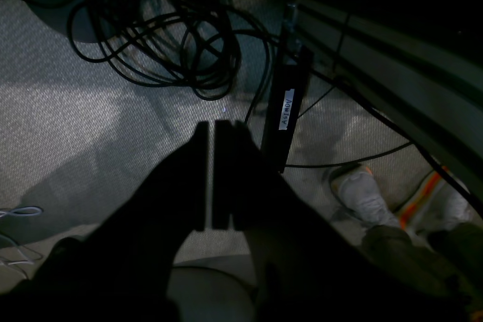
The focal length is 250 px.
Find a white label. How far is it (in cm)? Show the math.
Location: (288, 97)
Edge pixels: (282, 129), (290, 89)
Apparent size = sqrt((290 - 282)^2 + (129 - 89)^2) = 41 px
Physical size ≈ 10.1 cm
Depth = focal length * physical size / apparent size = 250 * 10.1 / 41 = 61.6 cm
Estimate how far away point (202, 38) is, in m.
0.584
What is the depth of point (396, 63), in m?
0.217
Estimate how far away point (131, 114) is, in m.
0.701
